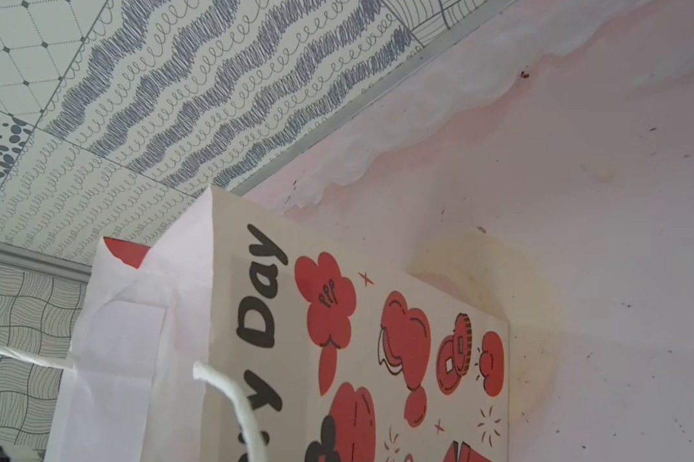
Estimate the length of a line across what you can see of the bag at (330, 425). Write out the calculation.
Actual size ≈ 27.8 cm
Edges: (53, 422), (505, 427)
Apparent size = sqrt((505 - 53)^2 + (427 - 422)^2) = 452 px
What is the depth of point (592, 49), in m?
0.330
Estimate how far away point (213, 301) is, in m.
0.144
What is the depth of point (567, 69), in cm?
34.0
